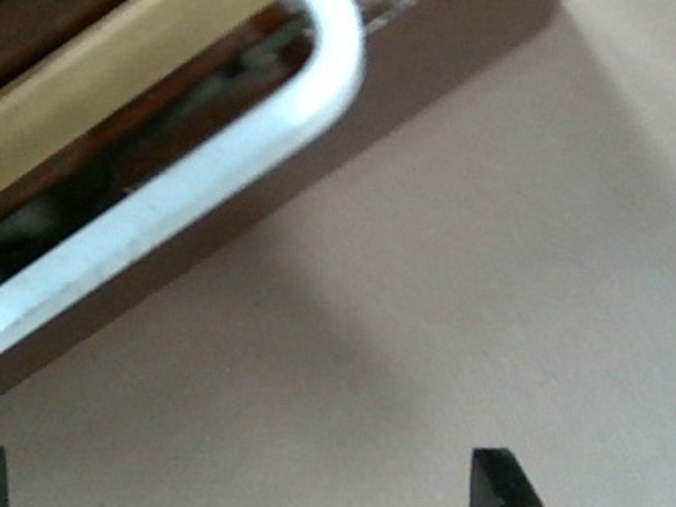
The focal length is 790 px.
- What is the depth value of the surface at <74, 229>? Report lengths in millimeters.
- 187 mm.
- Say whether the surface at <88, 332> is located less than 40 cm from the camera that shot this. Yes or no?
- Yes.
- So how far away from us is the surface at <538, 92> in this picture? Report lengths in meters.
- 0.288 m.
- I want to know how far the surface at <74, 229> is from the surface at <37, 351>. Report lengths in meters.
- 0.097 m.
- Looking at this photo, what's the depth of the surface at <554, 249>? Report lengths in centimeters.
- 28.1 cm.
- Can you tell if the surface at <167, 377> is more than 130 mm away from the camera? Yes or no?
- Yes.
